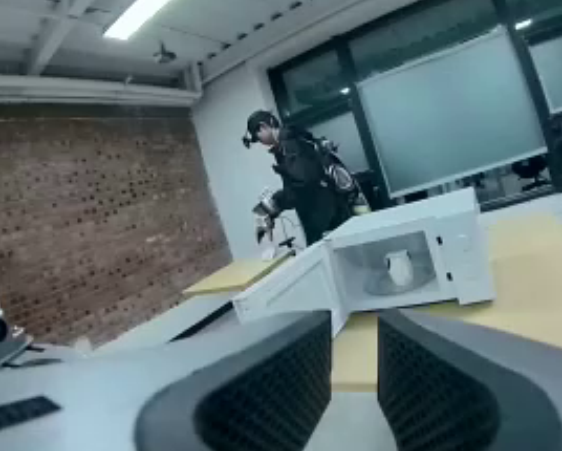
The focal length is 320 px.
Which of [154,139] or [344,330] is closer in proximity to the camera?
[344,330]

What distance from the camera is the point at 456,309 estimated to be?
0.782 meters

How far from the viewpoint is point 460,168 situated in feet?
9.255

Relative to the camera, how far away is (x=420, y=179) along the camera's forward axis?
307.5cm

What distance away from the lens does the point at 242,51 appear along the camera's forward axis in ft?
10.838

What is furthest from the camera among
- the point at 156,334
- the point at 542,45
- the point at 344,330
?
the point at 156,334

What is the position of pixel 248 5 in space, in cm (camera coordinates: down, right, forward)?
(-205.5, -40.2, 262.1)

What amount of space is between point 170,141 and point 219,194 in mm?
872

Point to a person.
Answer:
(290,177)

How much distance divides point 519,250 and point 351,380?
28.61 inches

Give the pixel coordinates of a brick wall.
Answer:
(7,212)

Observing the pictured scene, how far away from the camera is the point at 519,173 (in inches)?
99.15

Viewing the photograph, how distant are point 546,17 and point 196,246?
14.917 feet

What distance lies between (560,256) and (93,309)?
11.102 feet

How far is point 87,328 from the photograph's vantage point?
2795mm

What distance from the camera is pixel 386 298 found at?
3.075 ft

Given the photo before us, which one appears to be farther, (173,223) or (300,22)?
(173,223)

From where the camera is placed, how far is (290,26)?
2.918 m

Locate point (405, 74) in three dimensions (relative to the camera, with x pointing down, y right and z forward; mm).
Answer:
(-1539, 1250, 2839)
